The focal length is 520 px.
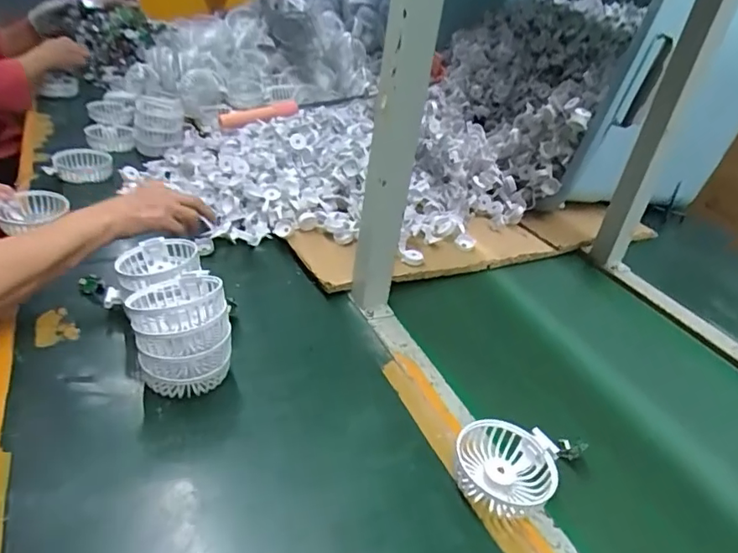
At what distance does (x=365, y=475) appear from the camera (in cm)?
48.1

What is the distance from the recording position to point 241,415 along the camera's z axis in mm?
521

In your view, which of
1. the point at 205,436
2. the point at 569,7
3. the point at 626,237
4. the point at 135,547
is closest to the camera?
the point at 135,547

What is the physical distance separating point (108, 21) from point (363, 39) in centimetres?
63.7

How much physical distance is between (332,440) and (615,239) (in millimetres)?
573

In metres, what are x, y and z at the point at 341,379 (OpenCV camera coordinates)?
(-0.030, 0.114, 0.577)

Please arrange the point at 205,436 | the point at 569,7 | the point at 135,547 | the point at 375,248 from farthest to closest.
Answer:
1. the point at 569,7
2. the point at 375,248
3. the point at 205,436
4. the point at 135,547

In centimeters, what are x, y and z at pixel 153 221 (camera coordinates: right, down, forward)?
(-26.5, -6.8, 64.6)

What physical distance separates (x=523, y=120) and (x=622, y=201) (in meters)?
0.264

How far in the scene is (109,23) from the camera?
114.2cm

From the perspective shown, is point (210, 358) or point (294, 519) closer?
point (294, 519)

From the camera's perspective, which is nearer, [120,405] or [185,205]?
[120,405]

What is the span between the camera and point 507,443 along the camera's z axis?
50.1 cm

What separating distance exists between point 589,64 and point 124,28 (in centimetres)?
99.0

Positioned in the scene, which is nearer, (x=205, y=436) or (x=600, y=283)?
(x=205, y=436)

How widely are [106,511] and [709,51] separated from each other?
83.3 cm

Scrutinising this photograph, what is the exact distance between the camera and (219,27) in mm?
1195

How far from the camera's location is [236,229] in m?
0.781

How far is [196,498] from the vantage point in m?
0.440

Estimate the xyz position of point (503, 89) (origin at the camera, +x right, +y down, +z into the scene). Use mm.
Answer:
(289, -402, 1126)

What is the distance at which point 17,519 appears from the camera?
0.410 meters

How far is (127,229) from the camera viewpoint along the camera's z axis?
2.101 ft

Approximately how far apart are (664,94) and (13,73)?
107.0cm
